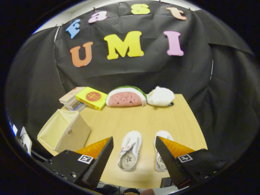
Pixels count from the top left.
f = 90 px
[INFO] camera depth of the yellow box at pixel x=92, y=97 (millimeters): 672
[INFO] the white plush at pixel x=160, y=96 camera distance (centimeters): 55
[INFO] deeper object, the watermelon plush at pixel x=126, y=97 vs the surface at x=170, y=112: watermelon plush at pixel x=126, y=97
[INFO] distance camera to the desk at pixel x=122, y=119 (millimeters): 527
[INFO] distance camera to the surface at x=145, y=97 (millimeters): 620
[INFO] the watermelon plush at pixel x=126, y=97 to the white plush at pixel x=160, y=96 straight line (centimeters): 23
